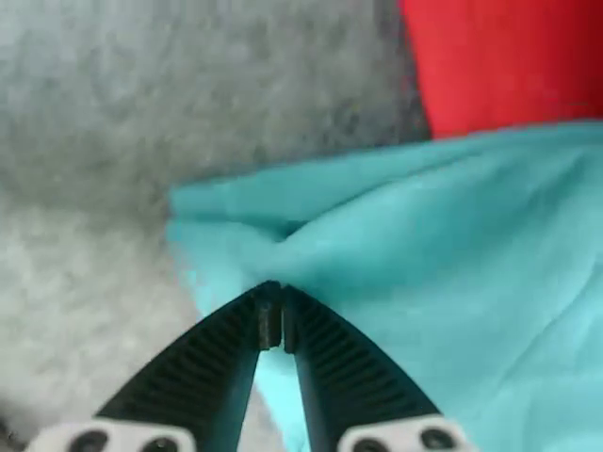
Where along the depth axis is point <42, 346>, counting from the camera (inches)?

6.3 inches

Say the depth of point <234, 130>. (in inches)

3.9 inches

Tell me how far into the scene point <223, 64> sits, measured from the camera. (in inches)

3.6 inches

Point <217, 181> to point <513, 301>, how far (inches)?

3.3 inches

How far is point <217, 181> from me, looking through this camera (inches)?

4.3 inches

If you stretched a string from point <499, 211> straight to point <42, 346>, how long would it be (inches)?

6.4 inches

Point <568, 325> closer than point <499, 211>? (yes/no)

No

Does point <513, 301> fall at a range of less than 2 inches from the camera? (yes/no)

No

